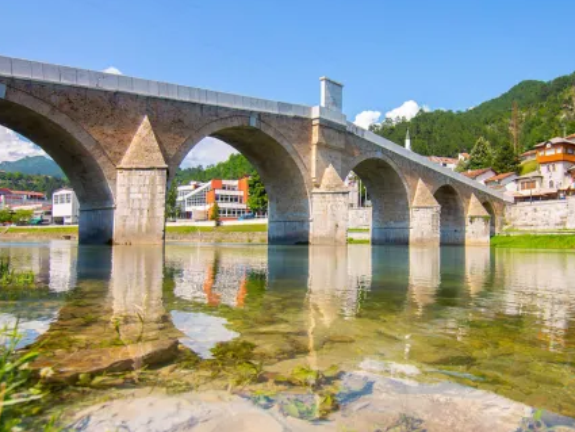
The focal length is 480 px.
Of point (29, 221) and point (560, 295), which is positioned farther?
point (29, 221)

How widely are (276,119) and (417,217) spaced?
45.5 feet

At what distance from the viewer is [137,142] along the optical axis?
1766 centimetres

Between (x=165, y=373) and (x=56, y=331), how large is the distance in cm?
166

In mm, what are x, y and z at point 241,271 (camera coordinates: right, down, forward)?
(-989, 1221, 10826)

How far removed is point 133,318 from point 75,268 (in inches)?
256

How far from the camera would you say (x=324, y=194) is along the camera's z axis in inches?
955

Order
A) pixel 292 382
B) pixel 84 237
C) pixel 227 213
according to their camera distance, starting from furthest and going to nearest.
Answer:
pixel 227 213 > pixel 84 237 > pixel 292 382

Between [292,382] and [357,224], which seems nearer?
[292,382]

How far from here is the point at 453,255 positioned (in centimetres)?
2121

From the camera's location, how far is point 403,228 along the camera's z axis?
32465 millimetres

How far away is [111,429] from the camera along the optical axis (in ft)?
6.55

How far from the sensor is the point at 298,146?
77.1 feet

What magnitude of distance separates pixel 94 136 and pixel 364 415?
54.5ft

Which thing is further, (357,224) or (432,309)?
(357,224)

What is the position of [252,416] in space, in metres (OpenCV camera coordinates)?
(-0.15, 0.91, 2.23)

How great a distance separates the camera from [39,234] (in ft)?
129

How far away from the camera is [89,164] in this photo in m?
17.8

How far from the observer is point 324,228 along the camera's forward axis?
78.9 feet

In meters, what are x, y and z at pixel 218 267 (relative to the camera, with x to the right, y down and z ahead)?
(-1.65, 1.25, 11.97)

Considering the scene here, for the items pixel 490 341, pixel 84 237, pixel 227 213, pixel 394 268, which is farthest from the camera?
pixel 227 213

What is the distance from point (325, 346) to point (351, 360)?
0.45 m

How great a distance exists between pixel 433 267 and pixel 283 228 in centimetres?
1390
